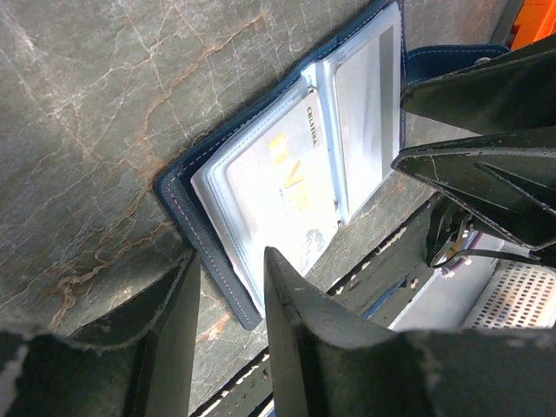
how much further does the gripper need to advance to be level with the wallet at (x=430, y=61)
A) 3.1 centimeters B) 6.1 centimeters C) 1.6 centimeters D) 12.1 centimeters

D

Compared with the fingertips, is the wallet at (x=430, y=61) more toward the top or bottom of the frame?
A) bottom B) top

B

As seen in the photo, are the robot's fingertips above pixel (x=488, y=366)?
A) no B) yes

B

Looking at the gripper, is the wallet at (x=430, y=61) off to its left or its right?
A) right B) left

A

